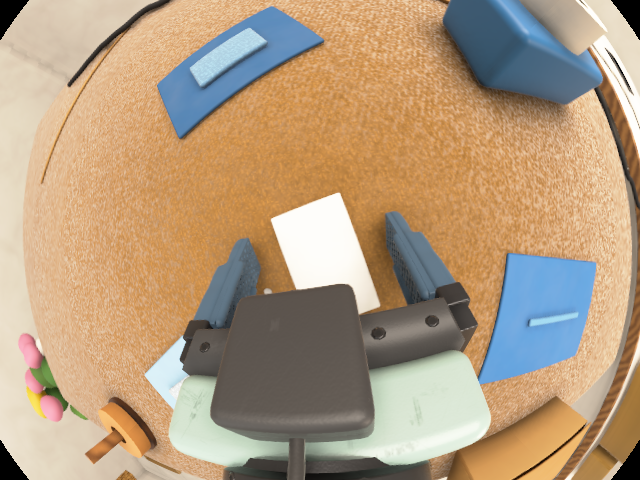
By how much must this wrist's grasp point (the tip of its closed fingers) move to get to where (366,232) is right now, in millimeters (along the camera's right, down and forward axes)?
(35, -7, 4)

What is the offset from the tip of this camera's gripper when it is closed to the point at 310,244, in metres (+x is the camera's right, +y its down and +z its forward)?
(-0.006, 0.002, 0.005)

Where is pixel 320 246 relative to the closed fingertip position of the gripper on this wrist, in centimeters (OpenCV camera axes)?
(0.1, 0.3, 0.4)

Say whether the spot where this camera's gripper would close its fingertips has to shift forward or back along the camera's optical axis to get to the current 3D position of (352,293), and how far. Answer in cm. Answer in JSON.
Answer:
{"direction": "back", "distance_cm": 10.5}

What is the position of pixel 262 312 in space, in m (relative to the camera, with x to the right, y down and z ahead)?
(-0.014, 0.017, 0.052)

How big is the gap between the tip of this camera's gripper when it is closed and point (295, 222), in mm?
23

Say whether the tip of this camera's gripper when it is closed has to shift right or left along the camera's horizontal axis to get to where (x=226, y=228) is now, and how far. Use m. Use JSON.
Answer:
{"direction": "left", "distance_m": 0.074}

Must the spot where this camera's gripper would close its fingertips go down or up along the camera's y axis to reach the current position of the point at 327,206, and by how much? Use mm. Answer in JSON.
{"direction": "up", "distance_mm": 25}

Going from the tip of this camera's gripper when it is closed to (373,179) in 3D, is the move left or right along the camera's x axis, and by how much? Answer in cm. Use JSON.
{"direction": "right", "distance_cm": 4.1}

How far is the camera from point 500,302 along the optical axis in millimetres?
150

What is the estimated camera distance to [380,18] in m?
0.158

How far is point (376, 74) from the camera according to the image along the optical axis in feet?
0.524

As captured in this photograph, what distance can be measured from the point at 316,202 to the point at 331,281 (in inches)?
2.29

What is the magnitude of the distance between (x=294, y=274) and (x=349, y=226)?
5.3cm

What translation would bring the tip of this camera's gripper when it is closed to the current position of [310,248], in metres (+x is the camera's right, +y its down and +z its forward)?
(-0.006, 0.005, 0.005)

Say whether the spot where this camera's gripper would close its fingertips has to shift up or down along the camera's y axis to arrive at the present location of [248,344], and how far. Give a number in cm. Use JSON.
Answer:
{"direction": "down", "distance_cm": 2.1}

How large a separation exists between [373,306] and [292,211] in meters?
0.092

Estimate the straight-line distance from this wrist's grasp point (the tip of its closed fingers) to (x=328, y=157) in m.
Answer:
0.064

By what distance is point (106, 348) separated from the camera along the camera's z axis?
19.2 centimetres

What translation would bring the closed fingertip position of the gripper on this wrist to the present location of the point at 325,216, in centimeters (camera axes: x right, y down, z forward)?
(0.5, -1.8, 0.4)
